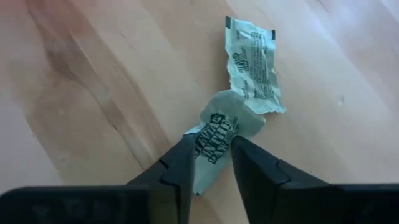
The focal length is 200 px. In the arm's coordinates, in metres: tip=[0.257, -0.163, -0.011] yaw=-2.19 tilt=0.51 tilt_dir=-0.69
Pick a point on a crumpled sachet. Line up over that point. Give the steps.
Crumpled sachet: pixel (214, 140)
Where the gripper would land: (217, 145)
Error right in the image ≈ -0.003 m
Error up in the image ≈ 0.003 m
Image right, in the arm's axes = (cos(yaw), sin(yaw)) = (cos(-2.19), sin(-2.19)) = (-0.580, -0.814)
Image up, in the arm's axes = (-sin(yaw), cos(yaw)) = (0.814, -0.580)
Move = error right * image right + error up * image up = -0.003 * (-0.580, -0.814) + 0.003 * (0.814, -0.580) = (0.004, 0.001) m
New position = tip + move = (0.257, -0.163) + (0.004, 0.001) = (0.261, -0.162) m
Length of the move = sqrt(0.004^2 + 0.001^2) = 0.004 m
Already lined up (within 0.02 m)? 0.004 < 0.02, so yes
